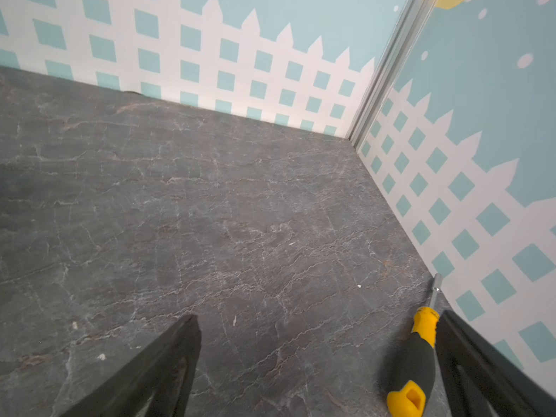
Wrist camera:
Q1. Before approaching the screwdriver @ (415, 355), how far must I move horizontally and vertically to be lined up (cm)? Return JSON. Count right and down as positive.
A1. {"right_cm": 9.2, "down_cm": 12.9}

Q2. depth of the screwdriver @ (415, 355)
Use cm. Return JSON.
A2. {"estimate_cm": 21.6}

